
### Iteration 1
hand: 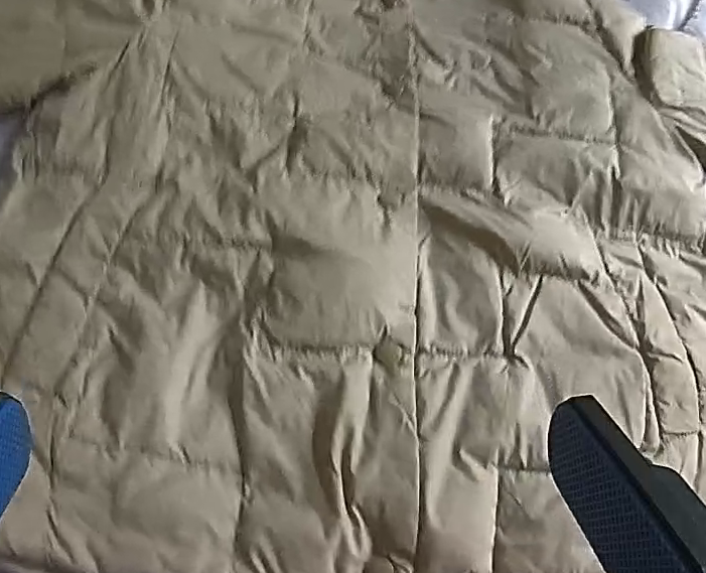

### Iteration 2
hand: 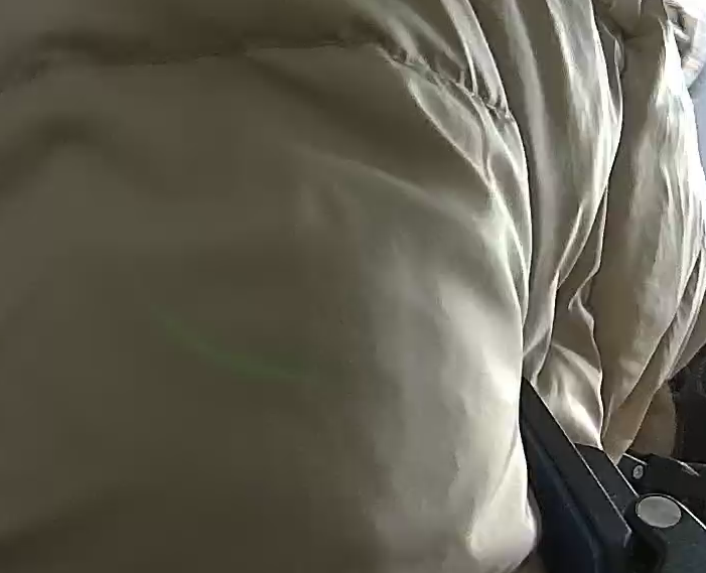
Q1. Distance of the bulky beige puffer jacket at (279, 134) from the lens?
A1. about 0.076 meters

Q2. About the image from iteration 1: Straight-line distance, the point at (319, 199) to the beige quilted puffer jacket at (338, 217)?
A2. about 0.019 meters

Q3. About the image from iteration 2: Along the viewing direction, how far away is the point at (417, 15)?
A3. about 0.090 meters

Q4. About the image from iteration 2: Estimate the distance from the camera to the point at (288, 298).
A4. about 0.072 meters

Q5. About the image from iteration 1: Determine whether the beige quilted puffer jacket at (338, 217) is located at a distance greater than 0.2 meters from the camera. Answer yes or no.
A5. yes

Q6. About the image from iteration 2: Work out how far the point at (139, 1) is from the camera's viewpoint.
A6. about 0.076 meters

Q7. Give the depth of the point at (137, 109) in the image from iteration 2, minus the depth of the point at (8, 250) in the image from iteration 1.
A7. -0.290 meters

